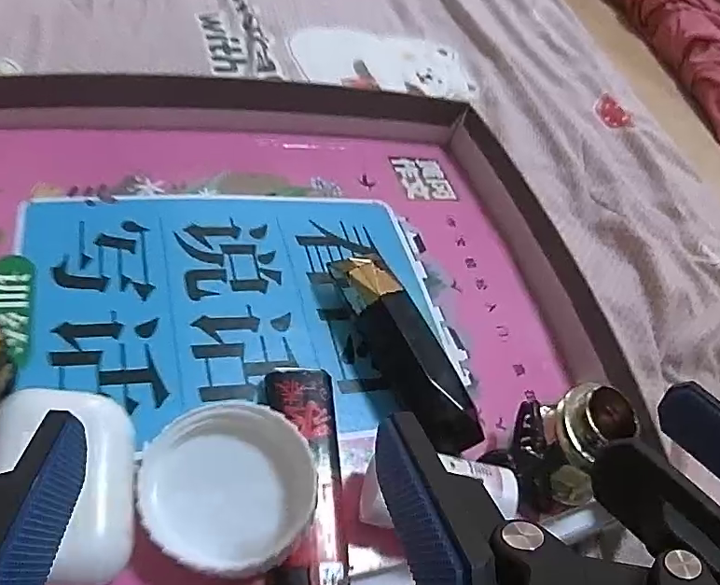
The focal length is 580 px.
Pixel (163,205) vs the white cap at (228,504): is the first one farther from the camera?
yes

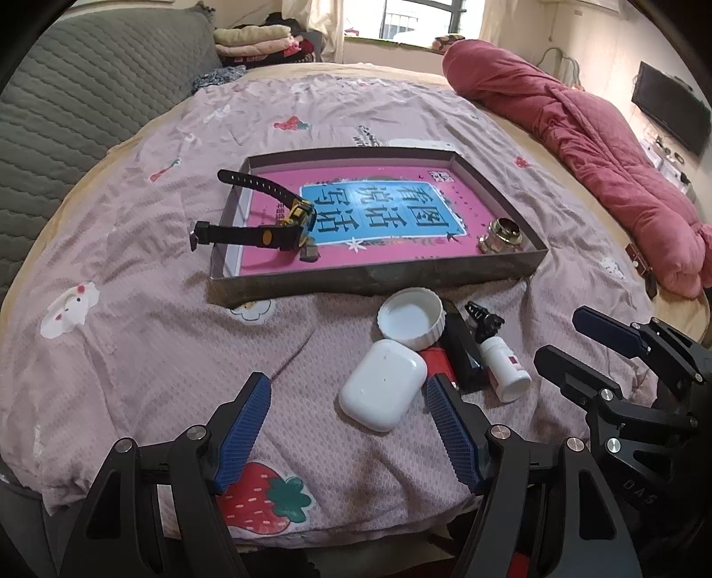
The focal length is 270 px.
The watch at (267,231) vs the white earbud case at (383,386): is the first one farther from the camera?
yes

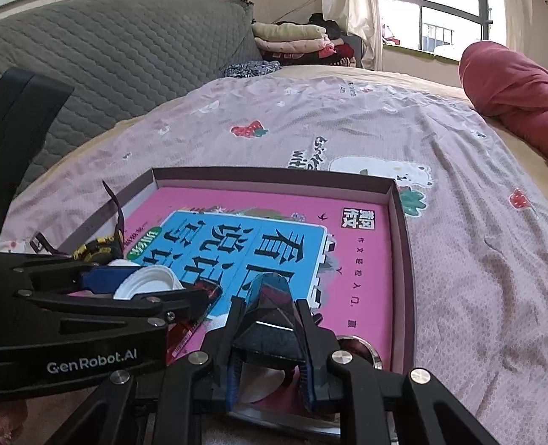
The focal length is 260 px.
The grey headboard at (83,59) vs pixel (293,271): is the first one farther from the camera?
yes

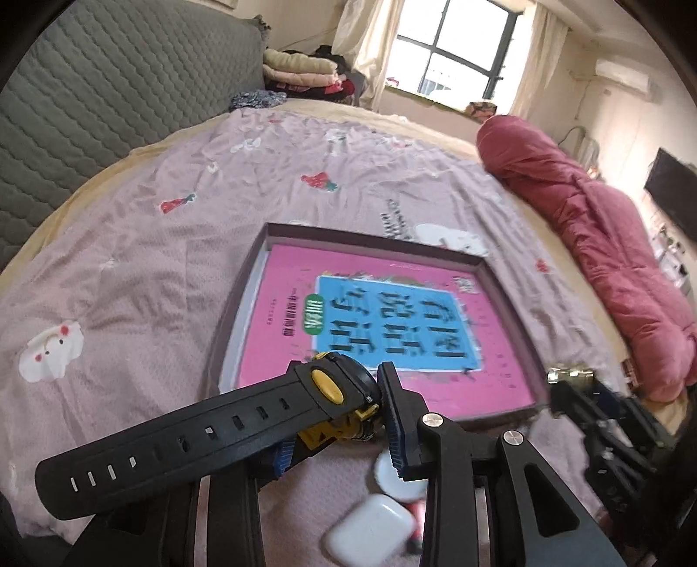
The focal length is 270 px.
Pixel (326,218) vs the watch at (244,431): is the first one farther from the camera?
yes

